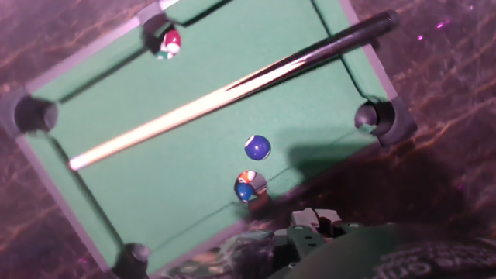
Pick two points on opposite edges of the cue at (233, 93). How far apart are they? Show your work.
True span ~ 34.5 cm
Opposite edges: (73, 169), (398, 16)
Span in pixels = sqrt((398 - 73)**2 + (169 - 16)**2) = 359 px
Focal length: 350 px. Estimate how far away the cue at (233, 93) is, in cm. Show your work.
Depth = focal length * true span / span in pixels = 350 * 34.5 / 359 = 33.6 cm
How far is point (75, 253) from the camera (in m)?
0.432
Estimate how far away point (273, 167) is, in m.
0.367
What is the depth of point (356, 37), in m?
0.318
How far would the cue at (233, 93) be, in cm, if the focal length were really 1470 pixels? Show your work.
Depth = focal length * true span / span in pixels = 1470 * 34.5 / 359 = 141.3 cm
